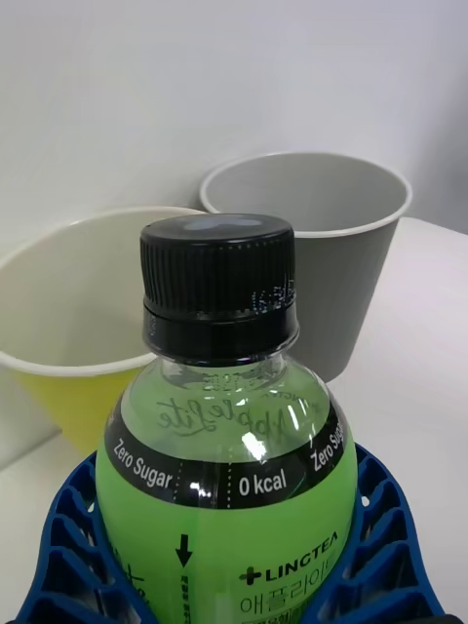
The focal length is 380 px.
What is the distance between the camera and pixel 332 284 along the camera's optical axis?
1.163 ft

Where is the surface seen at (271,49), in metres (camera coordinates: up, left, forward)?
(0.283, -0.042, 0.406)

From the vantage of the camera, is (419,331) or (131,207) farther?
(419,331)

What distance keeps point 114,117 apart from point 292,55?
0.229m

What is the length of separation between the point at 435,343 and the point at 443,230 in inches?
13.75

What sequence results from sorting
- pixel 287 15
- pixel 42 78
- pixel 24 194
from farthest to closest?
pixel 287 15, pixel 24 194, pixel 42 78

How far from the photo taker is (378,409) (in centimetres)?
44.6

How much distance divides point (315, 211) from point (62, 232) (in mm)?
298

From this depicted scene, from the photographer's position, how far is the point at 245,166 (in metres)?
0.444

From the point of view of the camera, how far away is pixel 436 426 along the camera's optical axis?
0.425 metres

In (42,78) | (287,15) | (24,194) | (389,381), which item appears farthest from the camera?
(389,381)

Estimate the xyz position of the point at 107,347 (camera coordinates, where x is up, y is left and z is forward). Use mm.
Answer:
(-36, 136, 415)

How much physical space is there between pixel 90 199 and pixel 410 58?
0.532m

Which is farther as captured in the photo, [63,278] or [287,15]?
[287,15]

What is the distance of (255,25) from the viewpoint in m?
0.382

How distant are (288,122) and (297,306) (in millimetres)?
247

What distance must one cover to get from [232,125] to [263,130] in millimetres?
50

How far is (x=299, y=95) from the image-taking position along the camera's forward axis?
0.461 m

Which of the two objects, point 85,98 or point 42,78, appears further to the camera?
point 85,98

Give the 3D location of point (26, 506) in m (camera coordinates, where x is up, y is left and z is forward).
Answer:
(-0.193, 0.206, 0.380)

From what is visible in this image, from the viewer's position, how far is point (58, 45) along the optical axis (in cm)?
28.2

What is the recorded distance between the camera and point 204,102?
383 mm

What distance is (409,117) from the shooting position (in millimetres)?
640
